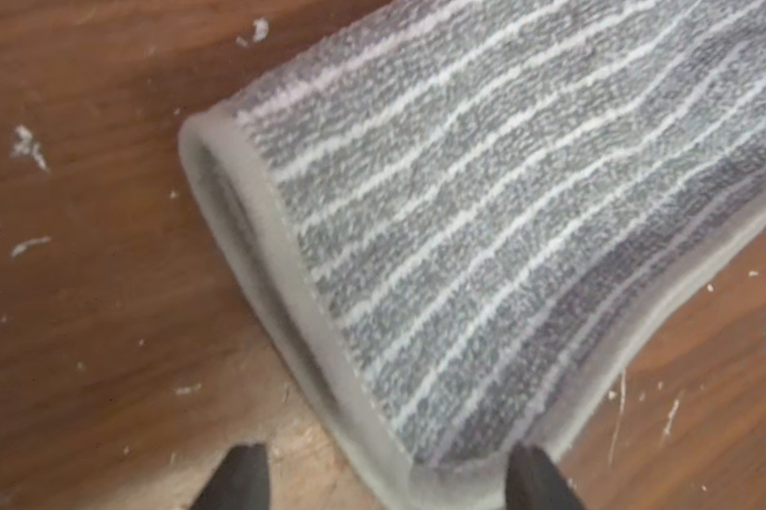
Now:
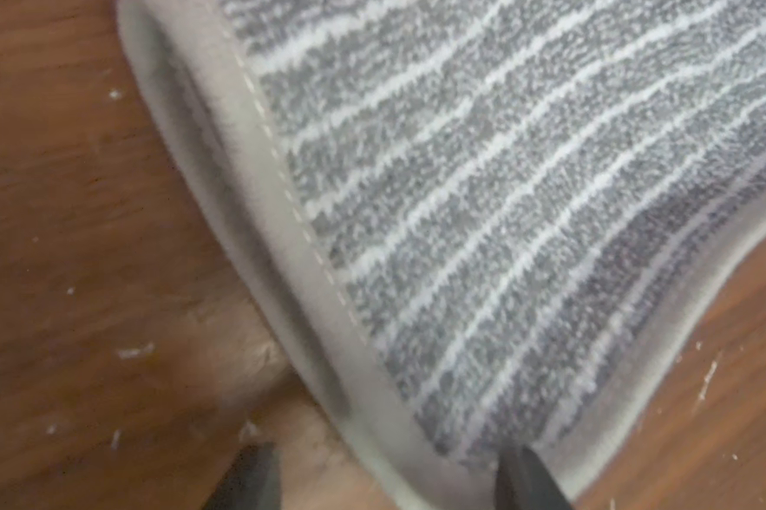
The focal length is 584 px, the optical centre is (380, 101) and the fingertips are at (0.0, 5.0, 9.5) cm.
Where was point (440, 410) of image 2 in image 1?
[417, 428]
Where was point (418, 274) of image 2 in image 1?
[398, 322]
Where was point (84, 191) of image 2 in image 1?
[152, 267]
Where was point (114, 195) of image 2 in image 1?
[173, 269]
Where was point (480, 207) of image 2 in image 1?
[448, 269]
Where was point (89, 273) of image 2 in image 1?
[155, 329]
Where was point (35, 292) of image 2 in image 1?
[116, 344]
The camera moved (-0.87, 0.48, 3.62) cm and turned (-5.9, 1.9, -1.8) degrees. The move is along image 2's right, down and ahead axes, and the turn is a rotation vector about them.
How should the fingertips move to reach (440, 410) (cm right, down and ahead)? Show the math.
In image 1: (417, 428)
Lens distortion: small, but non-square pixels can throw off triangulation
Depth by eye ≈ 11.1 cm
Right of the camera ≈ 1.1 cm
Down from the camera ≈ 5.5 cm
Offset = (right, down, depth) − fingertips = (1.1, 5.5, 11.1) − (0.0, 5.0, 9.5) = (1.1, 0.5, 1.6) cm
Between the fingers? maybe
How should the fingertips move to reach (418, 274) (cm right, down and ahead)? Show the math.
In image 1: (398, 322)
Lens distortion: small
With the camera's turn undone = (398, 322) rotated by (5.9, -1.9, 1.8) degrees = (373, 256)
Parallax in x = 373 − 418 = -45 px
Pixels from centre = 373 − 380 = -7 px
Depth = (focal length × move right − pixels from centre × move ahead) ÷ parallax = (584 × (-0.87) − (-7) × 3.62) ÷ (-45) = (-508.08 − (-25.34)) ÷ (-45) = -482.74 ÷ (-45) = 10.7 cm
Right of the camera ≈ 0.7 cm
Down from the camera ≈ 3.0 cm
Offset = (right, down, depth) − fingertips = (0.7, 3.0, 10.7) − (0.0, 5.0, 9.5) = (0.7, -2.0, 1.2) cm
Between the fingers? no
